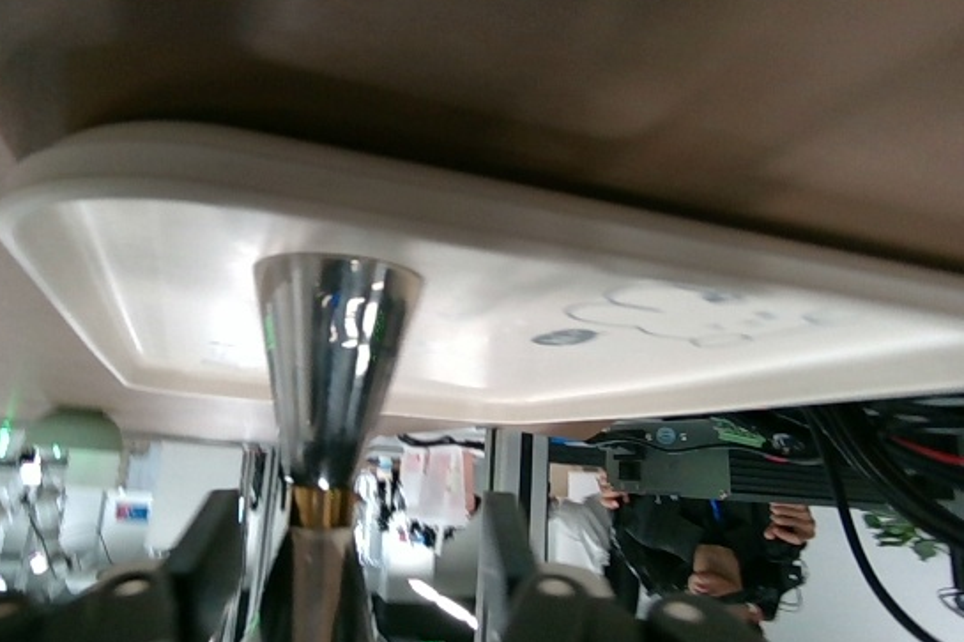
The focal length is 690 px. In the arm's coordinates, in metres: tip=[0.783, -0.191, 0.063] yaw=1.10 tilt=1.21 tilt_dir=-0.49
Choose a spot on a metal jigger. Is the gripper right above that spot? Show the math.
Metal jigger: at (331, 336)
Spot straight below the gripper: (374, 294)
Gap right in the image ≈ -0.004 m
Gap up in the image ≈ 0.048 m, ignoring height (the point only appears below the landing spot because of the viewpoint)
Image right, in the arm's axes = (cos(yaw), sin(yaw)) = (cos(1.10), sin(1.10)) = (0.454, 0.891)
Image up, in the arm's axes = (-sin(yaw), cos(yaw)) = (-0.891, 0.454)
Move = gap right · image right + gap up · image up = -0.004 · (0.454, 0.891) + 0.048 · (-0.891, 0.454) = (-0.045, 0.018) m
New position = tip + move = (0.783, -0.191) + (-0.045, 0.018) = (0.738, -0.173) m
Distance to move = √((-0.045)² + 0.018²) = 0.048 m
Lined up (within 0.02 m)? 0.048 ≥ 0.02, so no
